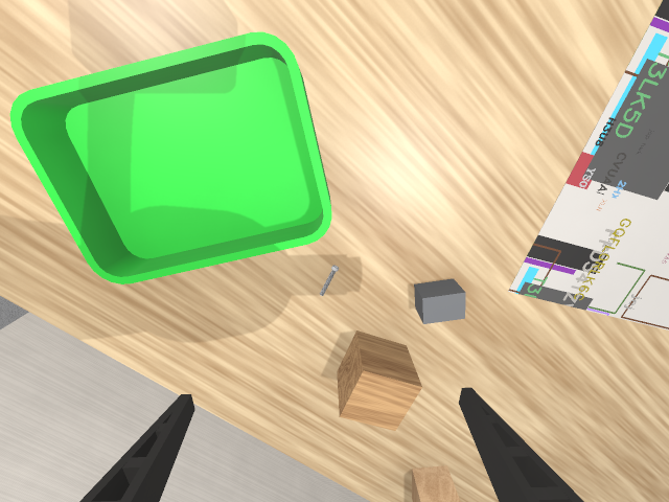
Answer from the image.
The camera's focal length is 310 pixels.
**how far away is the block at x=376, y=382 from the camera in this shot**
~7.4 inches

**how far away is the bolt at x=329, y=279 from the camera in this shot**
~7.9 inches

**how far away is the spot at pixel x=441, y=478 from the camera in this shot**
~10.5 inches

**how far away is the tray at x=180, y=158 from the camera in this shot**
~6.7 inches

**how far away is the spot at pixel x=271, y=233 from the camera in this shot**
~7.2 inches

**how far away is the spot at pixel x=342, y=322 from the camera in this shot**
~8.6 inches

